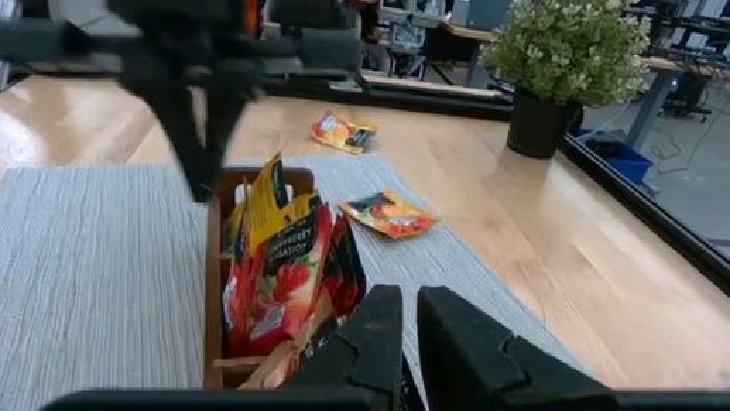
Tell me which of the point at (504, 110) and the point at (675, 171) sits nearer to the lens.
(a) the point at (675, 171) (b) the point at (504, 110)
=> (b)
what is distance of the point at (451, 61) to the camera
(a) 1.05 m (b) 2.20 m
=> (b)
i need the depth for the point at (413, 222)
(a) 0.65 m (b) 1.05 m (c) 0.41 m
=> (c)
Give me the depth of the point at (435, 342).
(a) 0.09 m (b) 0.03 m (c) 0.05 m
=> (a)
What is the depth value of the point at (717, 71)?
(a) 2.31 m (b) 0.31 m (c) 1.18 m (d) 0.60 m
=> (a)
